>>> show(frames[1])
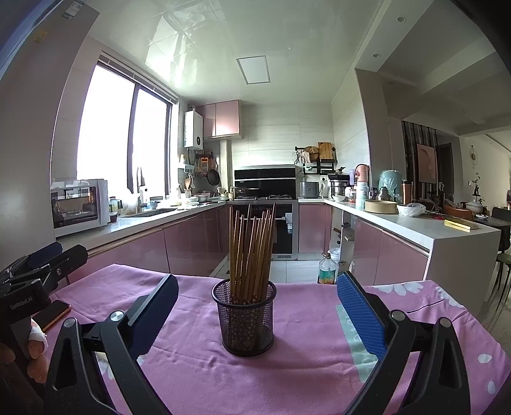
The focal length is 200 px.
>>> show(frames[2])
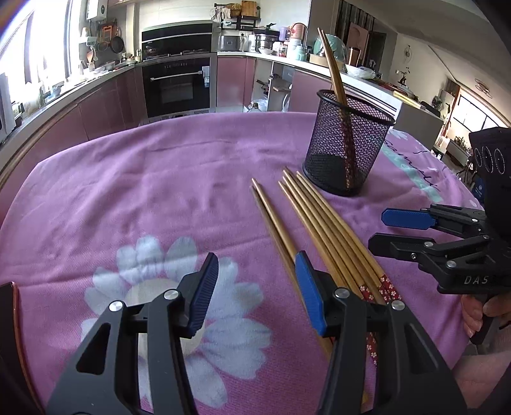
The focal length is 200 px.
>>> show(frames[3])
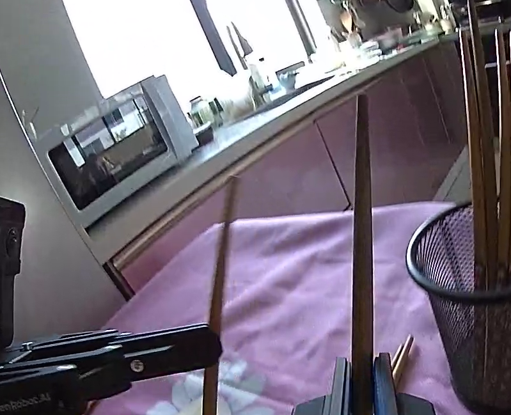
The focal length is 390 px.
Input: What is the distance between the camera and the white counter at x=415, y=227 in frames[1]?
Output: 59.1 cm
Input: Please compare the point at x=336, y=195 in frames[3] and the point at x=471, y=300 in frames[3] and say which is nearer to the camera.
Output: The point at x=471, y=300 in frames[3]
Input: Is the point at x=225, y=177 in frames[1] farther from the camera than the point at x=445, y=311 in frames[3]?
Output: Yes
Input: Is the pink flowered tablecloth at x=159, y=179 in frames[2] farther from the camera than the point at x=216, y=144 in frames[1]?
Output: No
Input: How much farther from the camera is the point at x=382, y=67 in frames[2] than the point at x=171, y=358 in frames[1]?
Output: 256.4 cm
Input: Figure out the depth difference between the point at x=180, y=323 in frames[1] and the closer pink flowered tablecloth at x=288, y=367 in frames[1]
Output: 9.5 cm
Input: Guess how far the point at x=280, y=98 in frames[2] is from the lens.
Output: 153.7 cm
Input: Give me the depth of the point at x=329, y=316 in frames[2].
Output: 6.6 cm
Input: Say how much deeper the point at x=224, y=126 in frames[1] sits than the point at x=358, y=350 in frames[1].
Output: 237.3 cm
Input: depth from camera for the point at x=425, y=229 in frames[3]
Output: 19.0 cm
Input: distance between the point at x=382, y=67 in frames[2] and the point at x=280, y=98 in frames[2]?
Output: 343.7 cm
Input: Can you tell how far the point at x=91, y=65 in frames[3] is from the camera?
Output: 136.9 cm
